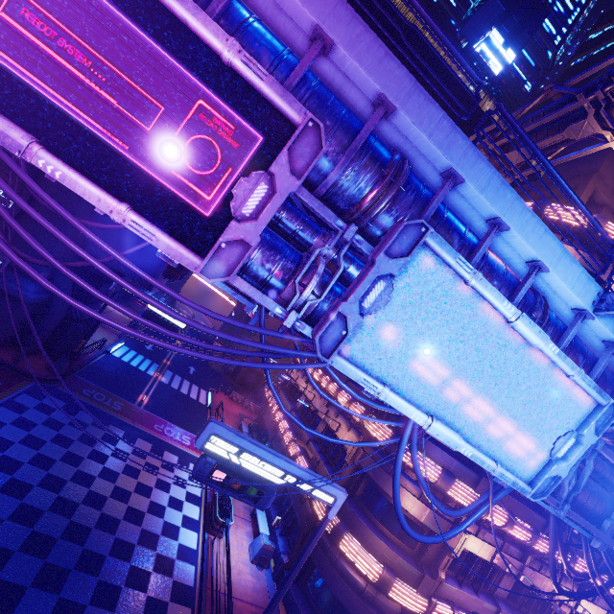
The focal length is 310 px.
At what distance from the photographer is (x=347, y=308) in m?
5.50

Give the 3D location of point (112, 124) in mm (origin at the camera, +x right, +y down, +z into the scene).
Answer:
(-2796, -2630, 4418)

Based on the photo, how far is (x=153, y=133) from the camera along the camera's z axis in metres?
4.54

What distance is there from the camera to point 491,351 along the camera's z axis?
6480 millimetres

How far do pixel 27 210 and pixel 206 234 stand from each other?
3.13m

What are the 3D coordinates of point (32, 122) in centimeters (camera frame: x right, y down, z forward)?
(-381, -256, 425)

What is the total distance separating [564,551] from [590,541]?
0.93m

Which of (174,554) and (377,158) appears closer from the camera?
(377,158)

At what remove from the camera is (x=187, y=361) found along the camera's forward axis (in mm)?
40125

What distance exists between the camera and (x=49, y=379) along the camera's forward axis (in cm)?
1869

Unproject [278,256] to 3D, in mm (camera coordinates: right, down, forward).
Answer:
(-583, -1038, 6324)

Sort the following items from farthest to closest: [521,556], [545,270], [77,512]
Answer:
[521,556] → [77,512] → [545,270]

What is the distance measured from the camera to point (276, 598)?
985cm

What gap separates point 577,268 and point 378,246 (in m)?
5.27

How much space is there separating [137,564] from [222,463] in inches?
294

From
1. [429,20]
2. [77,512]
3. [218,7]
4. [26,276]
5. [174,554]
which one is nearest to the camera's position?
[218,7]

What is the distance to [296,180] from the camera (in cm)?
487

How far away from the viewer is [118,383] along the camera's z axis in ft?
78.1

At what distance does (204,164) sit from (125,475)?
17.2m

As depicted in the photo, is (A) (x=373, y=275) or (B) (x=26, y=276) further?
(B) (x=26, y=276)

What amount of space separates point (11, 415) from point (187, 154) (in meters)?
17.6

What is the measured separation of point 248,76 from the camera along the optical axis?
448cm

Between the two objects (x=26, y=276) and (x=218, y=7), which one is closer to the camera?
(x=218, y=7)
